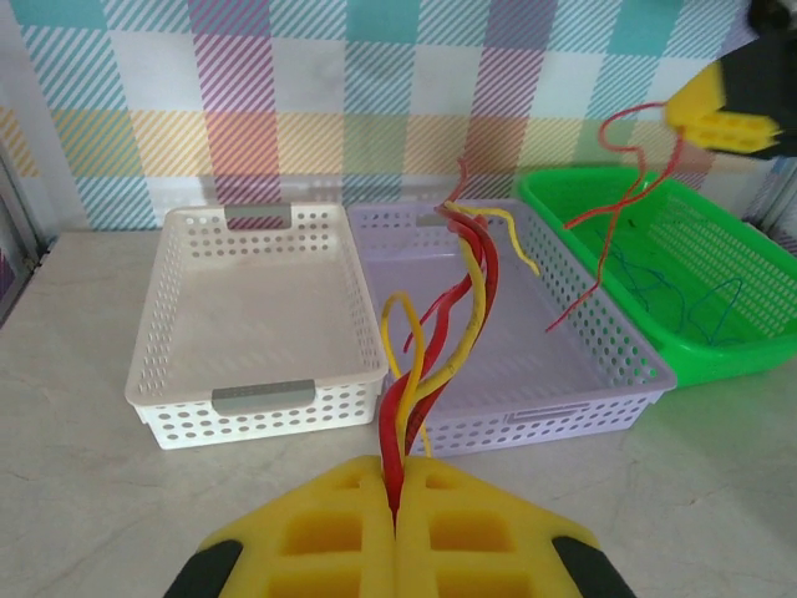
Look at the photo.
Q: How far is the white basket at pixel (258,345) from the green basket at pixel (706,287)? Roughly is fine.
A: 60 centimetres
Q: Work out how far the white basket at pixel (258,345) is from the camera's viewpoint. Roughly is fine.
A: 53 centimetres
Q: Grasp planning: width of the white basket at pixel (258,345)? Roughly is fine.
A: 21 centimetres
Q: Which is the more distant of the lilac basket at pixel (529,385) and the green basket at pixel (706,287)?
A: the green basket
